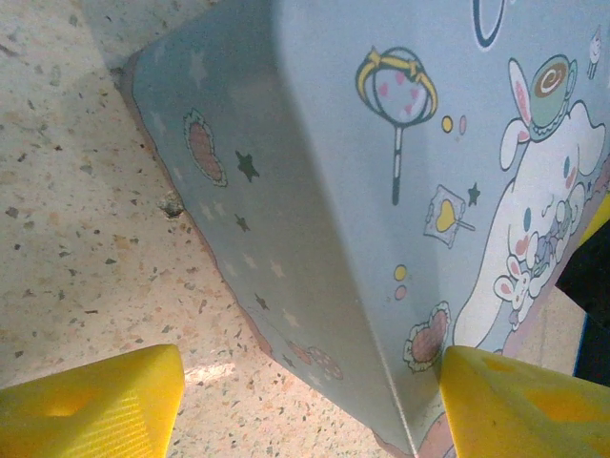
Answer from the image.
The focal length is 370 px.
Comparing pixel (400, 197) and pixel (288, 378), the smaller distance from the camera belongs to pixel (400, 197).
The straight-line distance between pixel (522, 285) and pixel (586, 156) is 6.5 cm.
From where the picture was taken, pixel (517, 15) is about 8.3 cm away.
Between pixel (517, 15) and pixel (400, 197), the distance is 5.5 cm.
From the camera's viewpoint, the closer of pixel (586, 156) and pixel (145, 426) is pixel (145, 426).
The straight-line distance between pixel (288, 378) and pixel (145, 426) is 9.4 cm.
